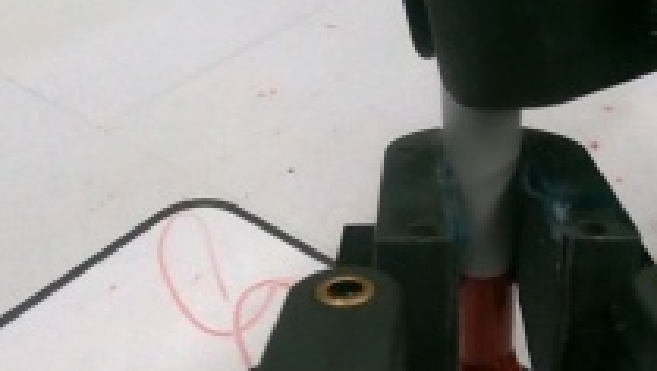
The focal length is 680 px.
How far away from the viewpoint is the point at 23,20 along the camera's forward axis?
0.36m

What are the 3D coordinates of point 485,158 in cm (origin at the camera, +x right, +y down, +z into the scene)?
(2.0, -0.3, 8.6)

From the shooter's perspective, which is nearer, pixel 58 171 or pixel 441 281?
pixel 441 281

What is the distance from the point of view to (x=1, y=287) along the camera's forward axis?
0.23 m

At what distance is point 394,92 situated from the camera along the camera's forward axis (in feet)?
1.07

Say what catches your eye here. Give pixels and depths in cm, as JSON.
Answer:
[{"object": "red scribble", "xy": [224, 297], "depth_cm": 22.3}]

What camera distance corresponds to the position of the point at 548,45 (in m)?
0.07

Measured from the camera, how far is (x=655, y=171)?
290 mm

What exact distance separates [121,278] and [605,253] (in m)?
0.18

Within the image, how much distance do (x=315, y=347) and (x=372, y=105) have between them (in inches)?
10.27

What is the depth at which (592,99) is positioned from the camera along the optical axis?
33.4 centimetres

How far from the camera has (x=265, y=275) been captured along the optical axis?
0.23 m

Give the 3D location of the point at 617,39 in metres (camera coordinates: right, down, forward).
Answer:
(0.031, -0.016, 0.071)

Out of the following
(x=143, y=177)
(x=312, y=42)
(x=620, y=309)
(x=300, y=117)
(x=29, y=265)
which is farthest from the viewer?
(x=312, y=42)

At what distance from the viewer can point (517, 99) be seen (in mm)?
74

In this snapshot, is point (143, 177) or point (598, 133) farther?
point (598, 133)

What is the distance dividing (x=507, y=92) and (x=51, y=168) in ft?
0.77

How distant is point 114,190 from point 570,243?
221mm
